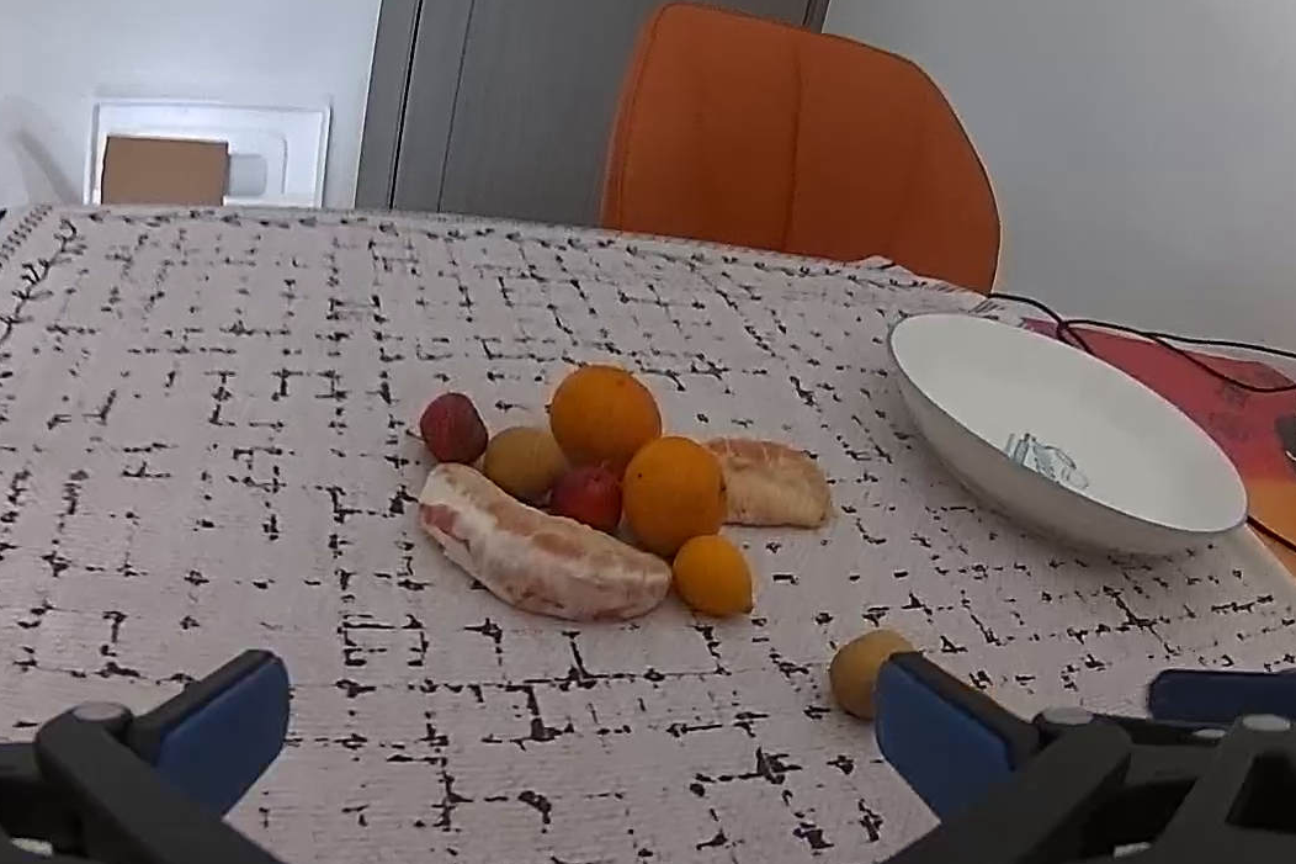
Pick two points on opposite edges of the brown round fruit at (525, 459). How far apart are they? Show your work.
True size ≈ 2.7 cm
Edge pixels: (491, 438), (558, 480)
Apparent size = √((558 − 491)² + (480 − 438)²) = 79 px
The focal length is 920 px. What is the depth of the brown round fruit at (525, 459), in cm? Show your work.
Depth = focal length × true size ÷ apparent size = 920 × 2.7 ÷ 79 = 31.4 cm
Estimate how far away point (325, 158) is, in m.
1.649
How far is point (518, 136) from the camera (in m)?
1.717
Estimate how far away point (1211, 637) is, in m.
0.327
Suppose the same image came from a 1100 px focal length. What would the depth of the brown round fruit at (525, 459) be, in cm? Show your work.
Depth = focal length × true size ÷ apparent size = 1100 × 2.7 ÷ 79 = 37.6 cm
